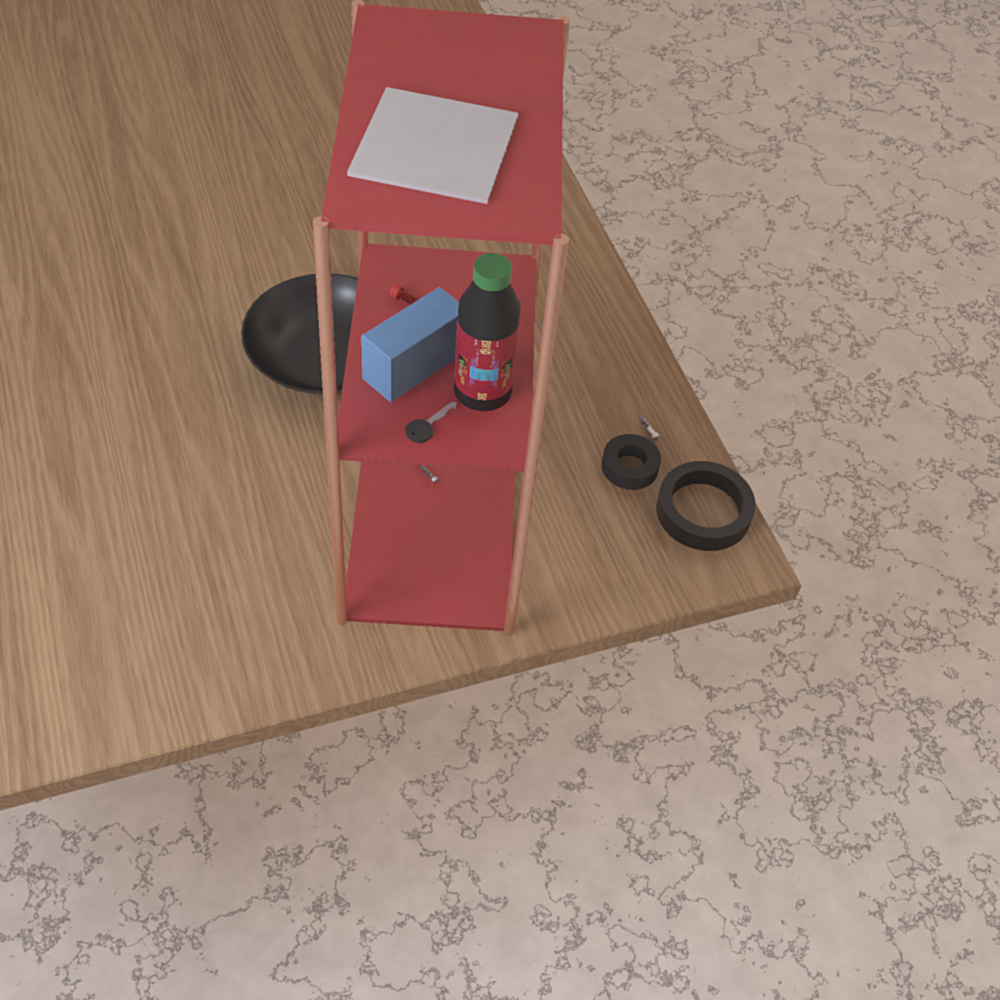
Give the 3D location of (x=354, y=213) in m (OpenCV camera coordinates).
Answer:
(-0.101, -0.198, 0.938)

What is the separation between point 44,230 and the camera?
1.646 m

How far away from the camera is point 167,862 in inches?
82.63

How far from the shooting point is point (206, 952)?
202.0 centimetres

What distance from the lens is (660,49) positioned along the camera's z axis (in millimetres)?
3468

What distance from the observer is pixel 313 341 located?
1559 mm

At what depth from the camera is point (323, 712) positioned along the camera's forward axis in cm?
128.3

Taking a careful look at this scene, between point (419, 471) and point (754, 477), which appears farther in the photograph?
point (754, 477)

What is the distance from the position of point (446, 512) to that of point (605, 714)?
97.8cm

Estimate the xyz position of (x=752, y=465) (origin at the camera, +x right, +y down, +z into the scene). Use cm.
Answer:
(49.4, -6.8, 265.5)

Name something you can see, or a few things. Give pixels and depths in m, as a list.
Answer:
- tile [434, 145]: 0.981 m
- key [424, 426]: 1.154 m

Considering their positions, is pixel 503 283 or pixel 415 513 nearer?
pixel 503 283

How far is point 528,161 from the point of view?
0.983 meters

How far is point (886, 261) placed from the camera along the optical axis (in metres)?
3.038

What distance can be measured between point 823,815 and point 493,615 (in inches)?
43.15

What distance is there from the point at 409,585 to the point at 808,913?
109.8 centimetres

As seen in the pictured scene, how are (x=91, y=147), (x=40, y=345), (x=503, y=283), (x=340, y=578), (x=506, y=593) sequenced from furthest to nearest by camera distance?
(x=91, y=147) > (x=40, y=345) > (x=506, y=593) > (x=340, y=578) > (x=503, y=283)

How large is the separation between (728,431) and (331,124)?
1.185m
